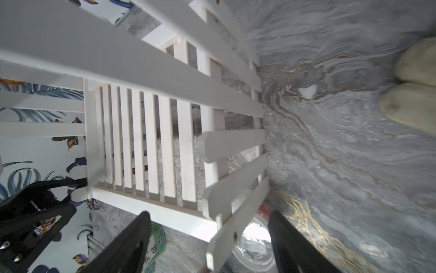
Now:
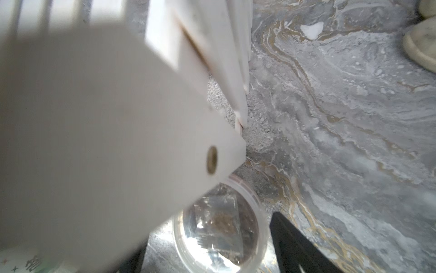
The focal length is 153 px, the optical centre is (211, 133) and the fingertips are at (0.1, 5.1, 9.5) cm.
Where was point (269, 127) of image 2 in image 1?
[283, 166]
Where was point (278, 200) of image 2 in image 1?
[296, 217]
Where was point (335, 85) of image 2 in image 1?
[330, 135]
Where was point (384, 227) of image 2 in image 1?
[376, 239]
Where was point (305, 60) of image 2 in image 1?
[304, 115]
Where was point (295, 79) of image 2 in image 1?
[299, 131]
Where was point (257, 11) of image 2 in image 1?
[264, 78]
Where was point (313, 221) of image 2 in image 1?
[321, 232]
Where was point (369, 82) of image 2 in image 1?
[357, 132]
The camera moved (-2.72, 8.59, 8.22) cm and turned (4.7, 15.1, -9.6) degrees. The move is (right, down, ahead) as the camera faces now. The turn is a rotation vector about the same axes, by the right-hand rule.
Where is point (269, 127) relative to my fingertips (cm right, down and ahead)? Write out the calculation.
Same point in image 1: (283, 166)
Lens distortion: small
Corrected for the turn = (283, 166) rotated by (-4.7, -15.1, 9.6) degrees = (233, 184)
Shift in y = 184 − 127 = 57 px
Pixels from centre = 184 − 133 = 51 px
Depth = (focal length × move down − pixels from centre × move ahead) / shift = (153 × 8.59 − 51 × 8.22) / 57 = (1314.27 − 419.22) / 57 = 895.05 / 57 = 15.7 cm
Right of the camera = (x − centre x) × depth / focal length = (269 − 211) × 15.7 / 153 = 6.0 cm
Down from the camera = (y − centre y) × depth / focal length = (127 − 133) × 15.7 / 153 = -0.6 cm
From the fingertips = (right, down, depth) − fingertips = (6.0, -0.6, 15.7) − (0.1, 5.1, 9.5) = (5.9, -5.7, 6.2) cm
Between the fingers? no
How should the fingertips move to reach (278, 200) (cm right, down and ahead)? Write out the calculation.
Same point in image 1: (296, 217)
Lens distortion: small
Corrected for the turn = (296, 217) rotated by (-4.7, -15.1, 9.6) degrees = (237, 235)
Shift in x = 237 − 278 = -41 px
Pixels from centre = 237 − 211 = 26 px
Depth = (focal length × move right − pixels from centre × move ahead) / shift = (153 × (-2.72) − 26 × 8.22) / (-41) = (-416.16 − 213.72) / (-41) = -629.88 / (-41) = 15.4 cm
Right of the camera ≈ 6.9 cm
Down from the camera ≈ 6.3 cm
From the fingertips = (right, down, depth) − fingertips = (6.9, 6.3, 15.4) − (0.1, 5.1, 9.5) = (6.8, 1.2, 5.9) cm
Between the fingers? no
